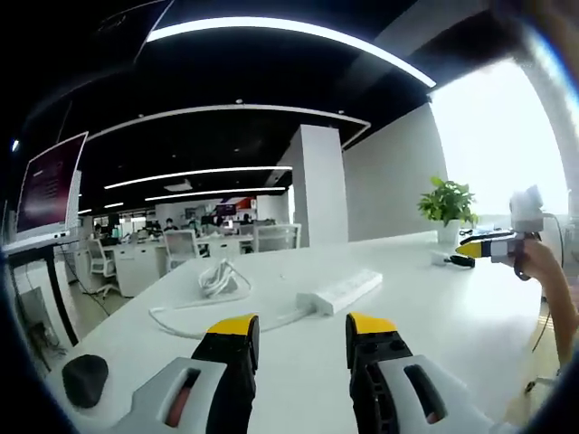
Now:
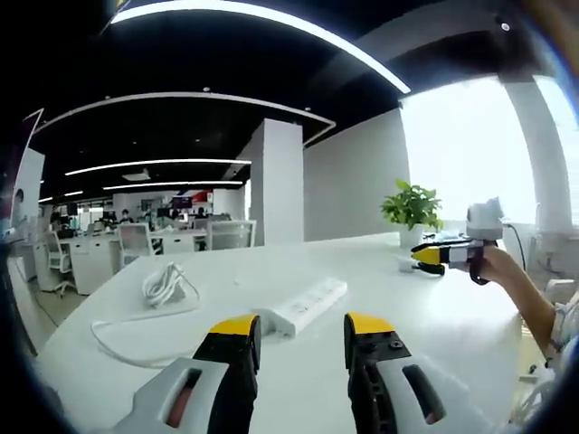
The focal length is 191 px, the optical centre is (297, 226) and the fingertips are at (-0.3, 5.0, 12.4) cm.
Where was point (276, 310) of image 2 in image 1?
[319, 293]
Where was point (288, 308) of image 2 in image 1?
[329, 292]
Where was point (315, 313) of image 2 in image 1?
[352, 297]
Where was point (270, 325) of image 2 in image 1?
[313, 308]
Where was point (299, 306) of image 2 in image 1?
[339, 291]
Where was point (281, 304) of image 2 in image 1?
[324, 289]
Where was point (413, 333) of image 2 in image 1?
[446, 322]
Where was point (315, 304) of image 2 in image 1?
[353, 290]
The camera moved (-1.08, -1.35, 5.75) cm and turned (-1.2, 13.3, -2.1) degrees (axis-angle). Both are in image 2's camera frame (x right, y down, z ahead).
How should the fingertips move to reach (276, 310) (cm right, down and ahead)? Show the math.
Match in image 1: (319, 293)
Lens distortion: too large to triangulate
Depth by eye ≈ 26.4 cm
Right of the camera ≈ -3.2 cm
Down from the camera ≈ 12.5 cm
From the fingertips = (right, down, depth) − fingertips = (-3.2, 12.5, 26.4) − (-0.3, 5.0, 12.4) = (-2.9, 7.5, 14.0) cm
If I closed now, would that point be between the fingertips? no
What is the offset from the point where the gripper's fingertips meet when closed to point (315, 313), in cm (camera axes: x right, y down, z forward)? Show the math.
Match in image 1: (352, 297)
Lens distortion: small
Corrected for the turn = (352, 297) rotated by (1.2, -13.3, 2.1) degrees = (304, 291)
Shift in y = 291 − 313 = -22 px
Pixels from centre = 291 − 226 = 65 px
Depth = (focal length × move down − pixels from centre × move ahead) / shift = (191 × (-1.35) − 65 × 5.75) / (-22) = (-257.85 − 373.75) / (-22) = -631.6 / (-22) = 28.7 cm
Right of the camera ≈ 2.8 cm
Down from the camera ≈ 14.0 cm
From the fingertips = (right, down, depth) − fingertips = (2.8, 14.0, 28.7) − (-0.3, 5.0, 12.4) = (3.1, 9.0, 16.3) cm
If I closed now, would that point be between the fingertips? no
